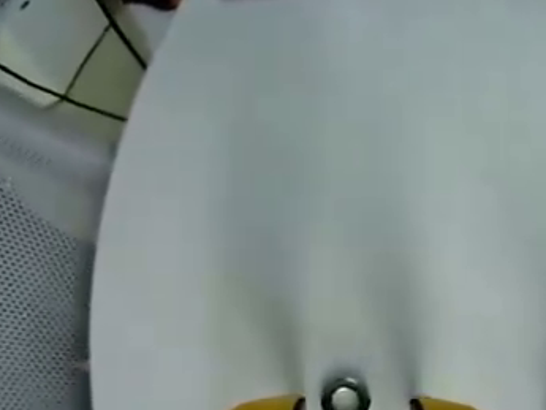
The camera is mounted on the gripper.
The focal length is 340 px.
Can you tell if the small metal washer at column 345, row 401 is closer to the camera than point column 443, row 34? Yes
How far is the white table at column 458, row 152 away from the small metal washer at column 345, row 401? Reply in plain English. Around 123 millimetres.
Need to know if point column 440, row 11 is further from the camera than the white table at column 458, row 152. Yes
Does point column 515, row 127 or point column 102, row 86 sit farther from the camera? Reply in plain English. Point column 102, row 86, I'd say.
Please identify which of point column 355, row 0 and point column 111, row 328 is nearest the camera. Reply in plain English. The nearer one is point column 111, row 328.
Could you check if point column 333, row 192 is closer to the camera than 300 millimetres? Yes
How far does point column 333, row 192 sit from point column 515, row 127? Reply in plain English. roughly 106 millimetres
